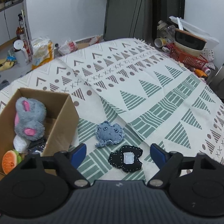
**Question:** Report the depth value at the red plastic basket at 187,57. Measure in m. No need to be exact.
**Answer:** Looks like 0.46 m.

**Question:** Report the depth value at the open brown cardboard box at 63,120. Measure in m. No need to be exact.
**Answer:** Looks like 0.21 m.

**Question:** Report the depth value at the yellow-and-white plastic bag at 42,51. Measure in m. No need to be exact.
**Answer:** Looks like 0.93 m.

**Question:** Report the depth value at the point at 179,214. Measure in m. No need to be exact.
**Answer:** Looks like 0.03 m.

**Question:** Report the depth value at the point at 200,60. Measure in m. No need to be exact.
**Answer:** Looks like 0.45 m.

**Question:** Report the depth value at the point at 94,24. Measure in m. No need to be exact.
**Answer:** Looks like 1.26 m.

